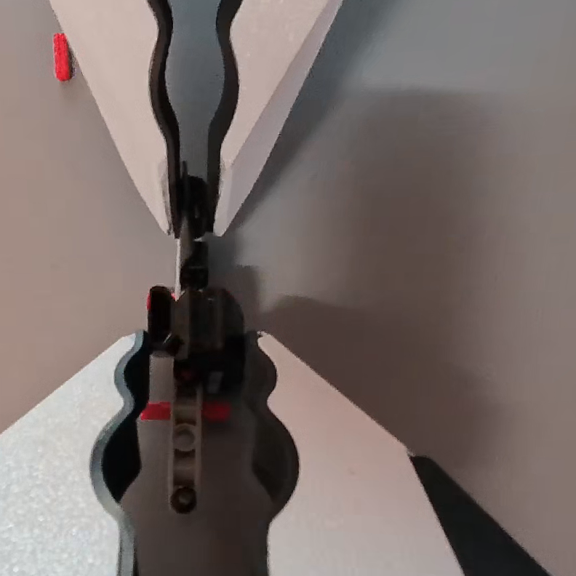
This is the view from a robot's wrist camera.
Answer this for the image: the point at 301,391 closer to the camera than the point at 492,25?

Yes

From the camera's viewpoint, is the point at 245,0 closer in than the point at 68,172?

Yes

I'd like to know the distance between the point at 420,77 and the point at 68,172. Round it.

Approximately 5 in

